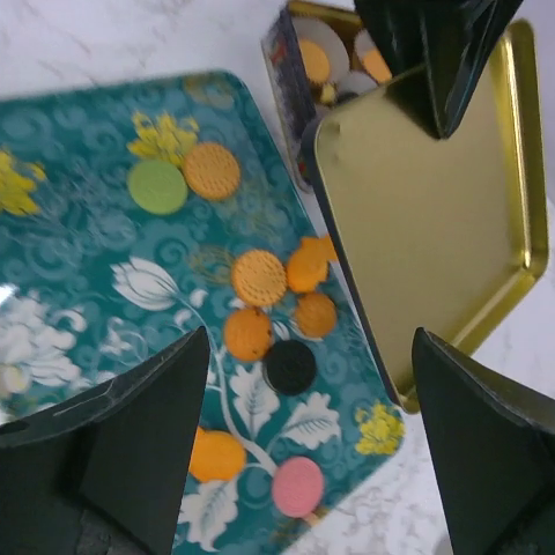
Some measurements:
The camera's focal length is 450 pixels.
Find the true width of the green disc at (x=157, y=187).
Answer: about 1.8in
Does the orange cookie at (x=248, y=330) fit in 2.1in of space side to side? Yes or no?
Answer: yes
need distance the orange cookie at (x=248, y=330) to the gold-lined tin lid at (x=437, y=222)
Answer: about 6.9in
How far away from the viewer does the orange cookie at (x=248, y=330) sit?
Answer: about 14.2in
